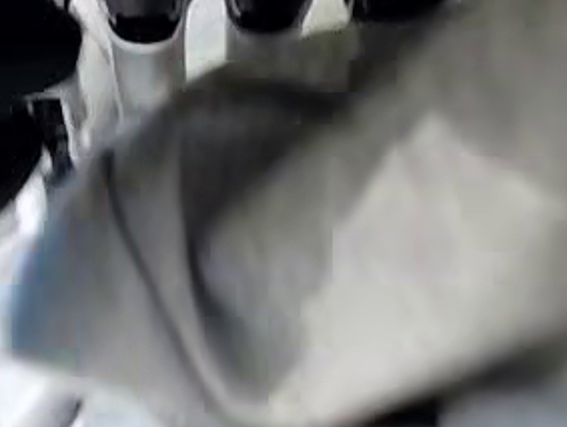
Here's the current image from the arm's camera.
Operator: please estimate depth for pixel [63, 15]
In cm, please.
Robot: 6.1
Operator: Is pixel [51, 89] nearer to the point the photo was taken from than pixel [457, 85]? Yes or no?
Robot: yes
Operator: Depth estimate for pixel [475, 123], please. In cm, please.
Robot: 9.5
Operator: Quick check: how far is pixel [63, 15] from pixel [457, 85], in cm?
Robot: 5.6
